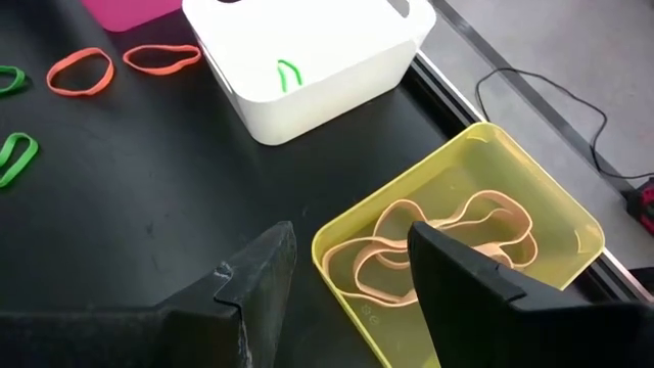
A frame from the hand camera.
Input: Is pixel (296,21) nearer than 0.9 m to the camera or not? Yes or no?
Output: Yes
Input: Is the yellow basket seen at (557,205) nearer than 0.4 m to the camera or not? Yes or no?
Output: Yes
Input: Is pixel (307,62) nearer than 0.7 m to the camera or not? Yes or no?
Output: Yes
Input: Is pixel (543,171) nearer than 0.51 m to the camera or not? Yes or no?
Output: Yes
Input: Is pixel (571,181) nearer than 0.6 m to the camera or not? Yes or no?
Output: No
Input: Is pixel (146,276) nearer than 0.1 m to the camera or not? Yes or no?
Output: No
